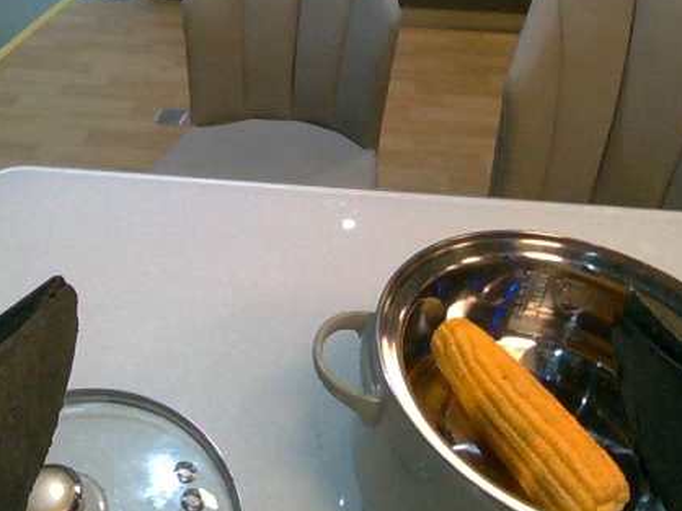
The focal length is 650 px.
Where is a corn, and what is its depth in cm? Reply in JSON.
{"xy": [526, 418], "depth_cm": 38.2}
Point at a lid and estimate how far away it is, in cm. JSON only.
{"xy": [134, 488], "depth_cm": 44.7}
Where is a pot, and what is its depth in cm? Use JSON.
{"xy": [392, 477], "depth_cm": 37.3}
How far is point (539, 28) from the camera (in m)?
1.110
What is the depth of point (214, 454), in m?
0.463
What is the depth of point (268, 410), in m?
0.519
